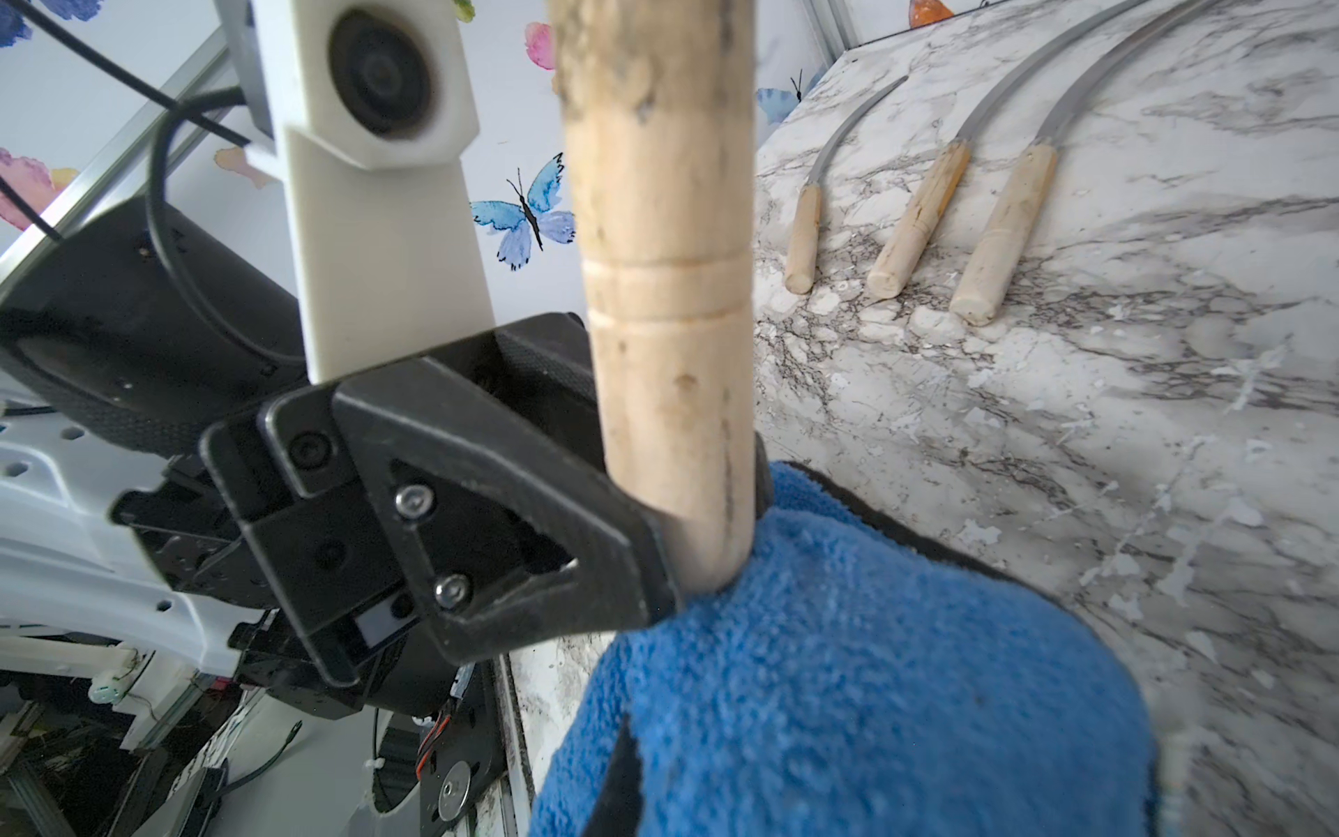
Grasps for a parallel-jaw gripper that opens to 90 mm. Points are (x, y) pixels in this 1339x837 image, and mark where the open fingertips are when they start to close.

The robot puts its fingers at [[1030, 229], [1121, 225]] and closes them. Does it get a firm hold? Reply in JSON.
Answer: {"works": false, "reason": "finger_hits_object"}

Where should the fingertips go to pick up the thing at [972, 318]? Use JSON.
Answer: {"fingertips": [[983, 220], [1064, 210]]}

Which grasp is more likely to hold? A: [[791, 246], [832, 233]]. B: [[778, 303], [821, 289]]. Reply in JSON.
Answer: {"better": "A", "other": "off_balance"}

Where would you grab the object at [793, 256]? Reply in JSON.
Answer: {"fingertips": [[776, 264], [845, 236]]}

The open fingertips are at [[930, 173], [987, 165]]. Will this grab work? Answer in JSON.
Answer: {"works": true}

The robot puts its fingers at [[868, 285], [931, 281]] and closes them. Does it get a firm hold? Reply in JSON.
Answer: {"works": false, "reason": "off_balance"}

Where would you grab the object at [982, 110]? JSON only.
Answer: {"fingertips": [[905, 196], [992, 183]]}

